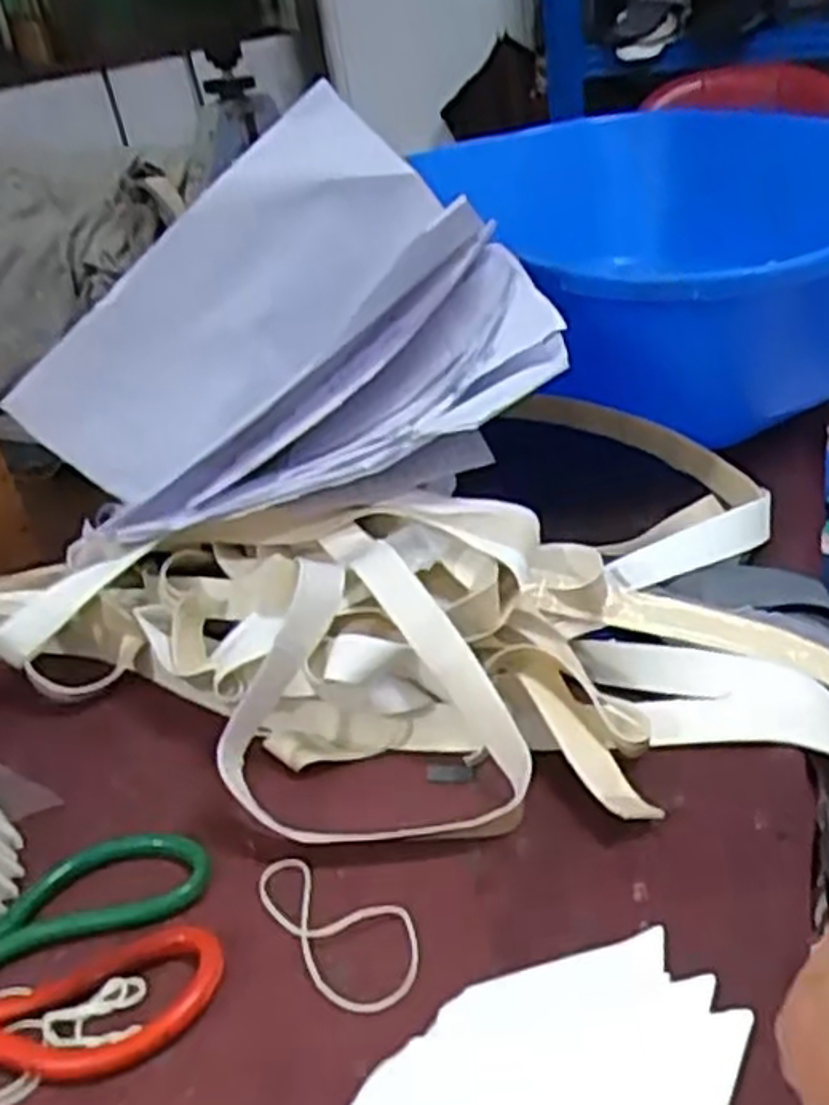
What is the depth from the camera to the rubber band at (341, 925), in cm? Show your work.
Opposite edges: (257, 895), (419, 970)
Physical size parallel to the image plane ≈ 7.7 cm
Size in pixels = √((419 − 257)² + (970 − 895)²) = 179 px
Focal length ≈ 1000 px
Distance = focal length × physical size / size in pixels = 1000 × 7.7 / 179 = 43.0 cm
